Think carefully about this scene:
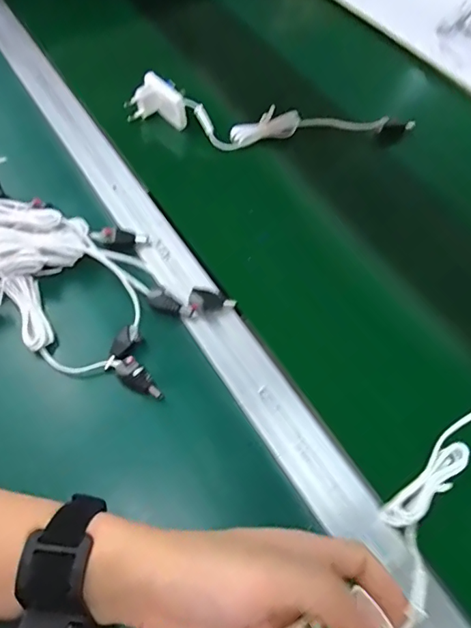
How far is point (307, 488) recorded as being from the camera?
355mm

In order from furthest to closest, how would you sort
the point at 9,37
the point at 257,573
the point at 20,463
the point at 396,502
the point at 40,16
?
1. the point at 40,16
2. the point at 9,37
3. the point at 20,463
4. the point at 396,502
5. the point at 257,573

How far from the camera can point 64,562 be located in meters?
0.254

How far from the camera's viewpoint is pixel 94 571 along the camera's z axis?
9.98 inches

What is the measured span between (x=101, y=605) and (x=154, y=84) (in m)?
0.485

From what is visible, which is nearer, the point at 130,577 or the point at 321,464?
the point at 130,577

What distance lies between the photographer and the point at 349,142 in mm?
557

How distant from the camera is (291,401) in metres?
0.396

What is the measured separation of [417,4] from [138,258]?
552mm

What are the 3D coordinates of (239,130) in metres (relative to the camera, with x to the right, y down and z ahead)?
(0.005, -0.198, 0.535)

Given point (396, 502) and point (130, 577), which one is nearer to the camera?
point (130, 577)

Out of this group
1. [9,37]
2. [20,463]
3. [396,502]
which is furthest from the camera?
[9,37]

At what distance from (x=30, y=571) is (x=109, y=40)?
92.9cm

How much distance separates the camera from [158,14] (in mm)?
898

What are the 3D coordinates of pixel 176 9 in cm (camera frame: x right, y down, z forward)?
(-10.4, -53.7, 88.0)

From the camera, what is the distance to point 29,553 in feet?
0.841

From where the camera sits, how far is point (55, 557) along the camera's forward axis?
0.832 ft

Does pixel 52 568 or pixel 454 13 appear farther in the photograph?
pixel 454 13

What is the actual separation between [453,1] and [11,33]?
602 mm

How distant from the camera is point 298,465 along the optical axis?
1.201 feet

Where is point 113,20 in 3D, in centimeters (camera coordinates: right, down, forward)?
(-22.5, -54.2, 91.9)

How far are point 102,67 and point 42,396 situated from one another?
75.7cm

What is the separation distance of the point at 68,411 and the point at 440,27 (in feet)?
2.153
